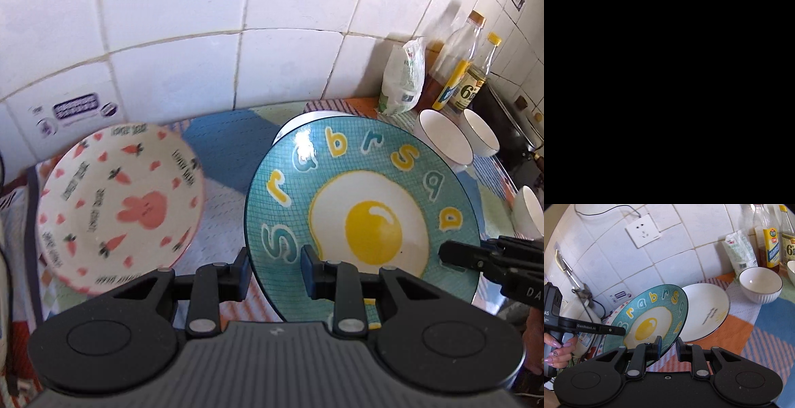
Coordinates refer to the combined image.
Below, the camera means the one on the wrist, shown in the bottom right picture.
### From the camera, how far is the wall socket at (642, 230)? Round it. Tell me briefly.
From the viewpoint of this photo, the wall socket at (642, 230) is 29 centimetres away.

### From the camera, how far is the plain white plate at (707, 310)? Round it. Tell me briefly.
From the viewpoint of this photo, the plain white plate at (707, 310) is 29 centimetres away.

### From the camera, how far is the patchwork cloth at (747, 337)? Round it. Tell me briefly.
From the viewpoint of this photo, the patchwork cloth at (747, 337) is 20 centimetres away.

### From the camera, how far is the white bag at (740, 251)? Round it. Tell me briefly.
From the viewpoint of this photo, the white bag at (740, 251) is 26 centimetres away.

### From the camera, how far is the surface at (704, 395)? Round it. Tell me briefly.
From the viewpoint of this photo, the surface at (704, 395) is 4 centimetres away.

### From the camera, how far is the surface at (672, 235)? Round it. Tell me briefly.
From the viewpoint of this photo, the surface at (672, 235) is 31 centimetres away.

